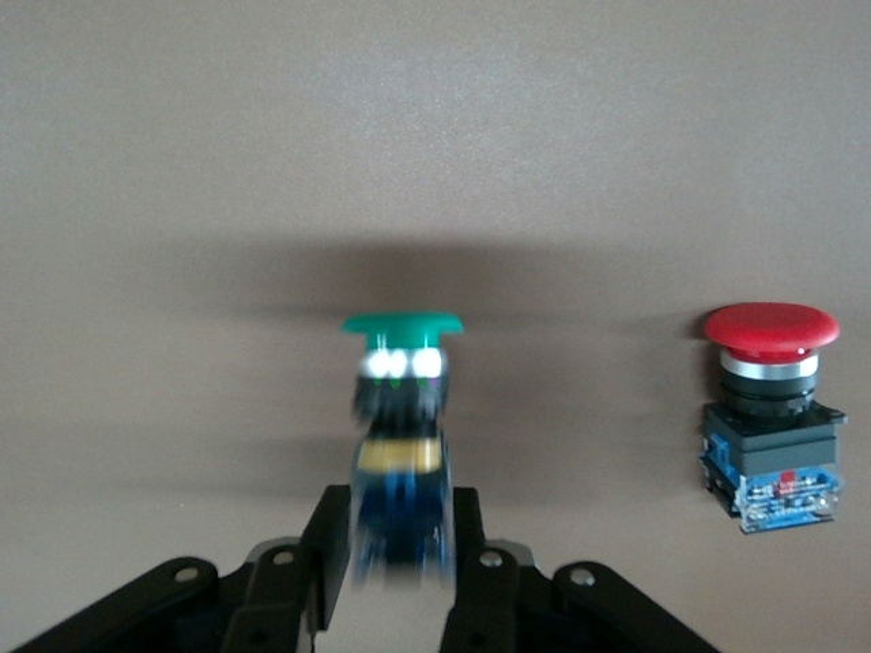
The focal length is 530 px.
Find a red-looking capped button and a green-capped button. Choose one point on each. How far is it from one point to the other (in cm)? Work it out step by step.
Red-looking capped button: pixel (768, 410), depth: about 18.1 cm
Green-capped button: pixel (400, 410), depth: about 16.7 cm
Difference across the image: about 12.6 cm
Depth difference = 18.1 - 16.7 = 1.4 cm
Total distance = sqrt(difference across the image^2 + depth difference^2) = sqrt(12.6^2 + 1.4^2) = 12.7 cm
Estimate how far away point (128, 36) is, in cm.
17.7
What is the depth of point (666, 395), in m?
0.20
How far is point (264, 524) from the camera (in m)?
0.22
